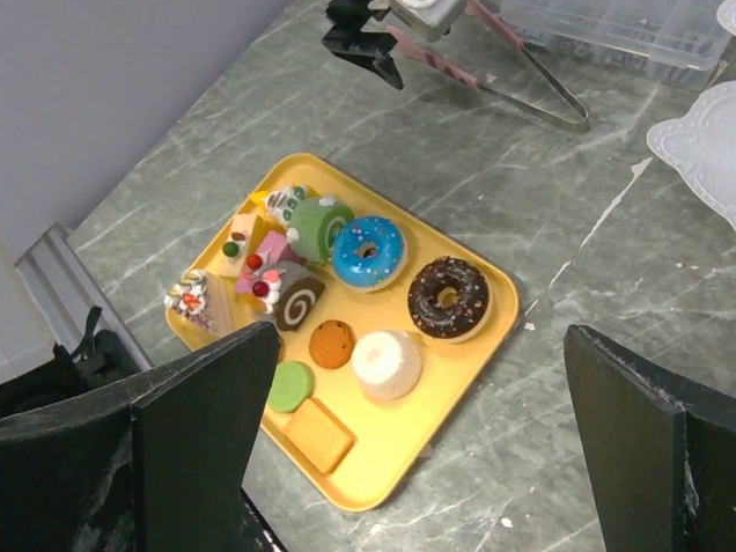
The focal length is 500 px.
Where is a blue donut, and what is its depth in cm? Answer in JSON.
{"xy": [370, 245], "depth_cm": 44.9}
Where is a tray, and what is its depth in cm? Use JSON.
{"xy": [395, 427], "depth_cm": 39.5}
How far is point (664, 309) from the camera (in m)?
0.372
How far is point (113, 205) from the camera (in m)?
0.603
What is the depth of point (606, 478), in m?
0.113
